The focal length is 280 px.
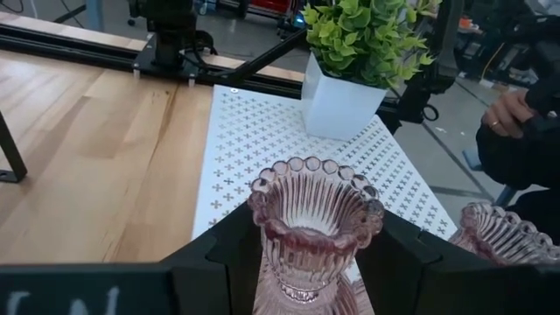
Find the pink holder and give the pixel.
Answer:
[313, 229]

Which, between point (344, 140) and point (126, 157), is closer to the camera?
point (344, 140)

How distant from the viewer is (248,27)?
4.068 m

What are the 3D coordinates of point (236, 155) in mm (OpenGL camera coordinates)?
(-39, 4, -245)

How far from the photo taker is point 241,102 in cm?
31.7

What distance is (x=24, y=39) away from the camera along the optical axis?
1.787 ft

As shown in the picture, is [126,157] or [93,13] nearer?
[126,157]

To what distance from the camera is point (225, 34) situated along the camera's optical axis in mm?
3539

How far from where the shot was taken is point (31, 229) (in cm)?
28.8

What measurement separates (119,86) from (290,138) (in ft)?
1.372

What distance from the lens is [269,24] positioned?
4.436 meters

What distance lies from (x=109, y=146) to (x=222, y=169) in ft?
0.888

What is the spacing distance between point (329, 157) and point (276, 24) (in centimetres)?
470.4

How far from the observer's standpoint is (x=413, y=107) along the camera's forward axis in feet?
2.432

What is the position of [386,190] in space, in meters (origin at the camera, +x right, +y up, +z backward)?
(0.097, -0.028, -0.263)

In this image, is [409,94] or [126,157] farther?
[409,94]

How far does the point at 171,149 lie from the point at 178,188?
0.279 ft

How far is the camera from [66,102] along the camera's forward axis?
0.456m
